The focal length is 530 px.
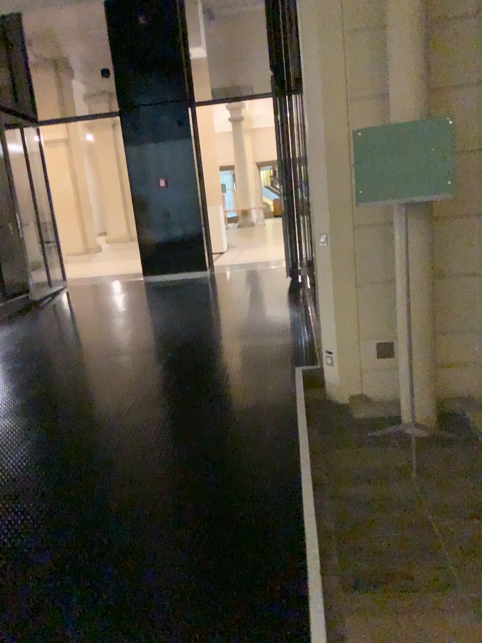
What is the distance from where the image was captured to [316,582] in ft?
6.89

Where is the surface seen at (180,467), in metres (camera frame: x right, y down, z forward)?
(-0.34, 0.83, 3.00)

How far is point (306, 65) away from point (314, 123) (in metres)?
0.36

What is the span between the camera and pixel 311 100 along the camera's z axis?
347 cm

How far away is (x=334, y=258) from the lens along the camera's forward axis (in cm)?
370

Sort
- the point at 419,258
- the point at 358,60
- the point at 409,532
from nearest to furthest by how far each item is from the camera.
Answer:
the point at 409,532
the point at 419,258
the point at 358,60

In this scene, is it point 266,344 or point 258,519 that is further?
point 266,344

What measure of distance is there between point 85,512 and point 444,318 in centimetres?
261

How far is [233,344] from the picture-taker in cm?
482

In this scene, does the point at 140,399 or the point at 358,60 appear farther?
the point at 140,399

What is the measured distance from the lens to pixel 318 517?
2533 millimetres

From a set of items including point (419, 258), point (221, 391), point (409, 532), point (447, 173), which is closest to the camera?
point (409, 532)

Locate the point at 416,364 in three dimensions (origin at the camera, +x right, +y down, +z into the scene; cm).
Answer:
(115, 29, 351)

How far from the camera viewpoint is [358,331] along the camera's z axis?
3.77 metres

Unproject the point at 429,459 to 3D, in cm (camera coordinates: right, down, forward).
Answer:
(105, 78, 298)

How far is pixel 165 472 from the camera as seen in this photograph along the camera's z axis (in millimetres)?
2959

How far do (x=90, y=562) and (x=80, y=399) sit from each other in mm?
1884

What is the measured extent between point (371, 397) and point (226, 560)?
6.40ft

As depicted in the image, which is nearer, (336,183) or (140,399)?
(336,183)

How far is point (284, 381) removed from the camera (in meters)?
3.96

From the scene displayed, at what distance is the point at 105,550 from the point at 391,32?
2.98 metres

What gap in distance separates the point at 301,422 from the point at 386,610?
1218 millimetres

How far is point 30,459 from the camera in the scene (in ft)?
10.8
